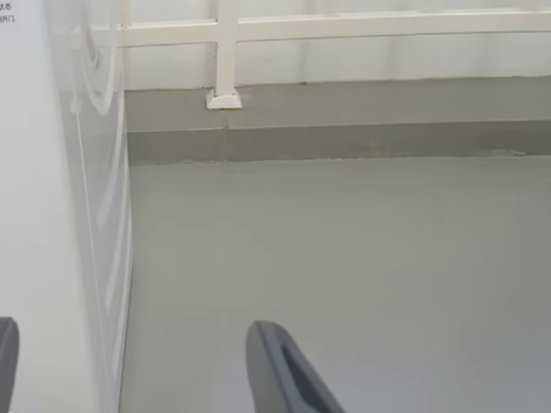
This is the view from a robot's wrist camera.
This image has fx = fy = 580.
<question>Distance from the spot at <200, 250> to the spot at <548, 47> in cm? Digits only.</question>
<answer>91.4</answer>
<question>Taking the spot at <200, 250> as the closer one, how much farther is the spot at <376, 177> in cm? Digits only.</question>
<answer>24.9</answer>
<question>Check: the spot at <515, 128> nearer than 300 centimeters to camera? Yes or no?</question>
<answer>yes</answer>
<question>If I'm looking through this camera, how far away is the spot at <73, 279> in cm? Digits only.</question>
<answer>38.4</answer>
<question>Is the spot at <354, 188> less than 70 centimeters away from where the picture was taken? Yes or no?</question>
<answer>no</answer>
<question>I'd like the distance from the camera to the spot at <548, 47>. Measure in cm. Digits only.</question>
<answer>140.2</answer>
